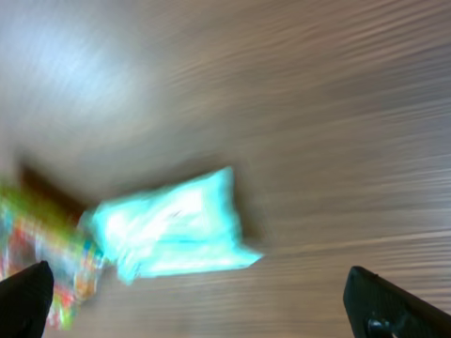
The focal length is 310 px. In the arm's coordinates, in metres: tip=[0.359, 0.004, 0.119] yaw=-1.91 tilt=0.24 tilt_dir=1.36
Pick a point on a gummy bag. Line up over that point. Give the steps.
Gummy bag: at (166, 230)
Spot straight below the gripper: (244, 137)
Offset right in the picture ≈ -0.051 m
Offset up in the picture ≈ -0.071 m
Picture right, in the arm's axes = (cos(yaw), sin(yaw)) = (cos(-1.91), sin(-1.91)) = (-0.333, -0.943)
Picture up, in the arm's axes = (-sin(yaw), cos(yaw)) = (0.943, -0.333)
Move = offset right × picture right + offset up × picture up = -0.051 × (-0.333, -0.943) + (-0.071) × (0.943, -0.333) = (-0.050, 0.072) m
New position = tip + move = (0.359, 0.004) + (-0.050, 0.072) = (0.309, 0.076) m
Distance to move = √((-0.050)² + 0.072²) = 0.088 m
Lined up before the move (within 0.02 m)? 0.088 ≥ 0.02, so no
